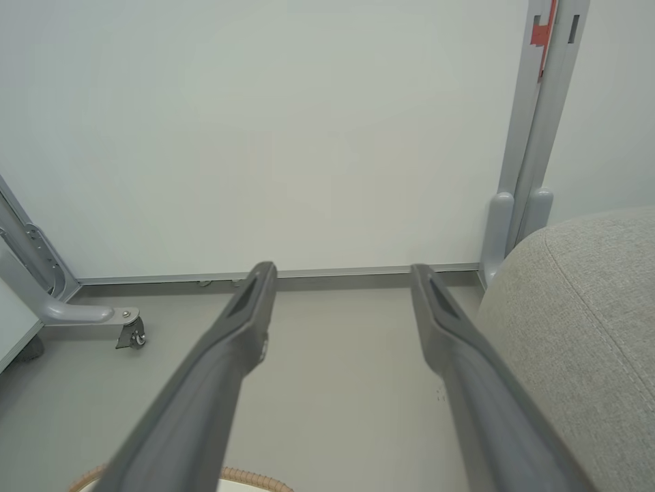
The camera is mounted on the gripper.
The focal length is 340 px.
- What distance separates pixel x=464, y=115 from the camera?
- Its depth is about 51.4 centimeters.
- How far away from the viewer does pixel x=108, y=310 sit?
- That's 68.0 centimeters.
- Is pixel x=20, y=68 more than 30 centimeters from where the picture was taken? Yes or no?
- yes
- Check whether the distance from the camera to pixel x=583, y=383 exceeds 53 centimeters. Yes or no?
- no
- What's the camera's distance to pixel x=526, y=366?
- Maybe 28.7 centimeters.
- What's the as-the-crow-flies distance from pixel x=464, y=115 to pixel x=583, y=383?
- I'd say 41.4 centimeters.
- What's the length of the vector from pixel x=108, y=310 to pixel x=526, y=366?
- I get 73.3 centimeters.
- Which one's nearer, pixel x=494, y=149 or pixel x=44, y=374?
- Pixel x=494, y=149 is nearer the lens.
